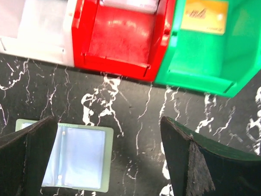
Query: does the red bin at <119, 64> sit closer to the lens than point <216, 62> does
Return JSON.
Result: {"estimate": true}
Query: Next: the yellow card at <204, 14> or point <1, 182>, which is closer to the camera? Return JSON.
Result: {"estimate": "point <1, 182>"}
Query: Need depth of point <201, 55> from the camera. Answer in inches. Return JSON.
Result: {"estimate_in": 12.3}
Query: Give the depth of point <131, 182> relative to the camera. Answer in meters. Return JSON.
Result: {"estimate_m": 0.304}
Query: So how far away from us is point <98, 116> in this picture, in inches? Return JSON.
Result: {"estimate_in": 11.9}
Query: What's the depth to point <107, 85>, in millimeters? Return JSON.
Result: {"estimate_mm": 304}
